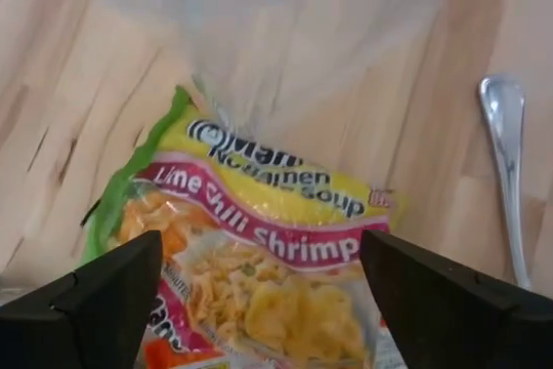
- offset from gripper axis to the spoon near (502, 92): 13.6cm to the right / 4.3cm up
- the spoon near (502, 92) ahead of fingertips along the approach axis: 9.2cm
